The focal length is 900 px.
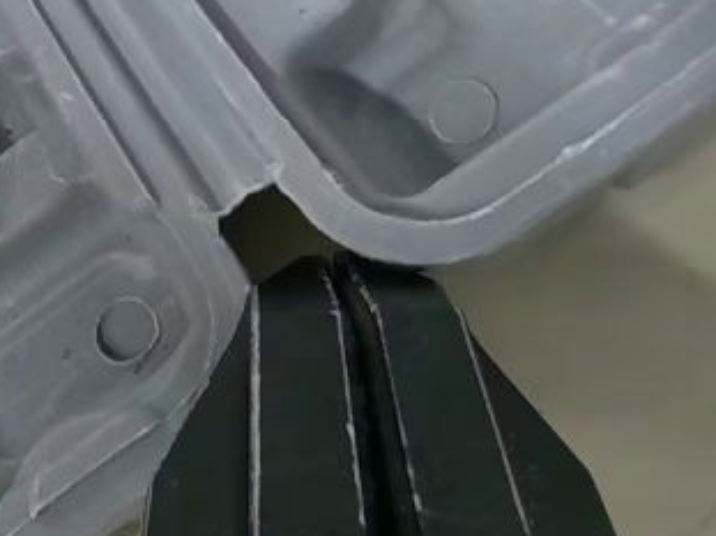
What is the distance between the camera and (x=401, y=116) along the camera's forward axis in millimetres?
99

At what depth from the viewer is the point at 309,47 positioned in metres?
0.096

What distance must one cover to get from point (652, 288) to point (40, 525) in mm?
68

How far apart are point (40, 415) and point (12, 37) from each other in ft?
0.147

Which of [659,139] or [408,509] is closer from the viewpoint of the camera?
[408,509]

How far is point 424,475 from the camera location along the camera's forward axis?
0.064 meters

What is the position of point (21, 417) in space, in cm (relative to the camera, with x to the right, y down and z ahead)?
(-4.0, 1.8, 10.4)

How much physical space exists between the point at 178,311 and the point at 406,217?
0.105ft

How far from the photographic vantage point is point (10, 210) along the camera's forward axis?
105 millimetres

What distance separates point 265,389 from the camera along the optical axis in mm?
71

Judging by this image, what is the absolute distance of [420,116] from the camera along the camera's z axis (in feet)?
0.327

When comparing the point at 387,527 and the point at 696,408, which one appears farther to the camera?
the point at 696,408

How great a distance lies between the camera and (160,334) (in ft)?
0.334

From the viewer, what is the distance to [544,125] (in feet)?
0.284

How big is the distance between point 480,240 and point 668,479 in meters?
0.036

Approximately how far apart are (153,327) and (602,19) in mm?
59

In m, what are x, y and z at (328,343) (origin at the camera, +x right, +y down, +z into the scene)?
(-0.003, 0.006, 0.078)

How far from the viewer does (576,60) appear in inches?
3.83

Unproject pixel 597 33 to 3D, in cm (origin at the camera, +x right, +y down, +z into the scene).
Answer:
(2.5, -2.5, 9.8)

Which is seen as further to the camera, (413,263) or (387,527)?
(413,263)
